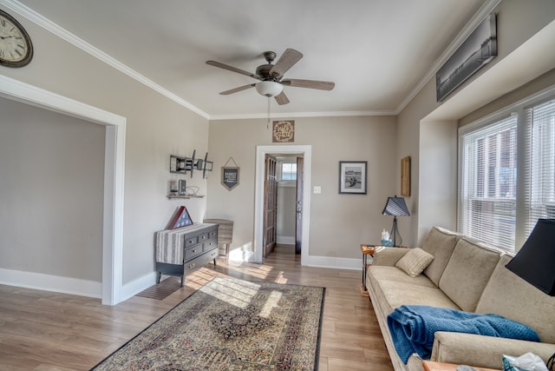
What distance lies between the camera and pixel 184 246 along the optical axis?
337cm

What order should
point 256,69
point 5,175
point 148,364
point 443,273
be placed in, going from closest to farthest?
point 148,364, point 443,273, point 256,69, point 5,175

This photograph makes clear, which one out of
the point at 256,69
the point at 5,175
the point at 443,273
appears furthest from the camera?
the point at 5,175

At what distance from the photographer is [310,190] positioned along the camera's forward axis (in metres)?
4.52

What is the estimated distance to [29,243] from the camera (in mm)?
3281

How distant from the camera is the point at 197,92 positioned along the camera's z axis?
3652mm

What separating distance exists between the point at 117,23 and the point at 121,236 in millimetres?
2096

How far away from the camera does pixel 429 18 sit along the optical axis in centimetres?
196

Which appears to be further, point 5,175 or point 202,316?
point 5,175

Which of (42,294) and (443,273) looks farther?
(42,294)

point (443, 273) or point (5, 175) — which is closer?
point (443, 273)

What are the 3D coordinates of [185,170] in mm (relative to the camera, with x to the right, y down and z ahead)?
(-1417, -226, 4000)

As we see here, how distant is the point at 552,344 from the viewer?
4.08 ft

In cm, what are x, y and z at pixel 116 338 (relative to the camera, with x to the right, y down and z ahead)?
(-138, 131, 223)

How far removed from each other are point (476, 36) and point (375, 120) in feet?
8.03

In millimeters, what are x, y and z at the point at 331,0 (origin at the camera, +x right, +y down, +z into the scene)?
(377, -1285, 1813)

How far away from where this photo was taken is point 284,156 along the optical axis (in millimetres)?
5727

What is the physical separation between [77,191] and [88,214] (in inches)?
12.1

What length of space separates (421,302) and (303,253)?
2.65m

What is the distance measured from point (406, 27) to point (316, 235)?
3.23 meters

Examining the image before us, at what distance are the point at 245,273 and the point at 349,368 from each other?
2316mm

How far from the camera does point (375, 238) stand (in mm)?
4316

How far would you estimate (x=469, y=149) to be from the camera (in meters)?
2.84
